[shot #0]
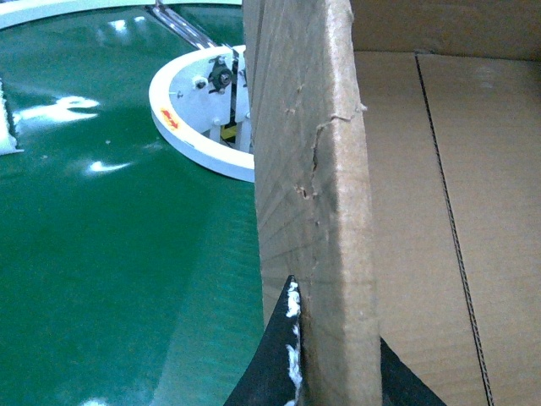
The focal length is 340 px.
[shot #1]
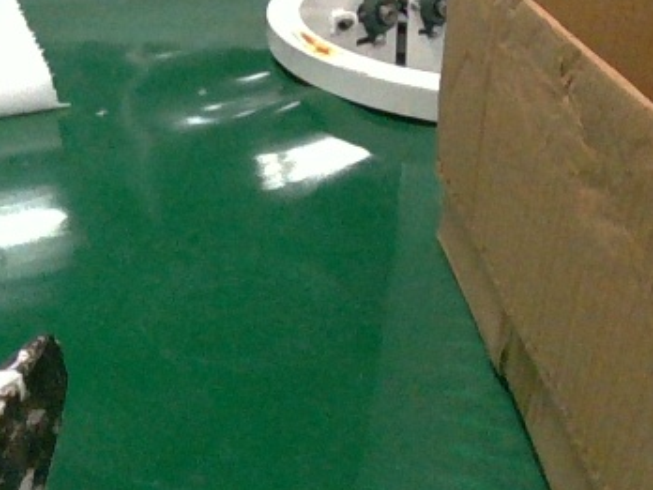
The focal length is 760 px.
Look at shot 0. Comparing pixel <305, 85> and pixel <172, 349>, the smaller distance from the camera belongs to pixel <305, 85>.
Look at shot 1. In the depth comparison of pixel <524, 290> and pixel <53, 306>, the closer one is pixel <524, 290>.
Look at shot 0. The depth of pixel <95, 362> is 372 millimeters.
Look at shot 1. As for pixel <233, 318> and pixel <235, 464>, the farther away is pixel <233, 318>.
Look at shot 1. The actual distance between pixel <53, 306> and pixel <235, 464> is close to 175 millimeters.
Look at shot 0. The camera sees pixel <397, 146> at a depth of 284 millimeters.
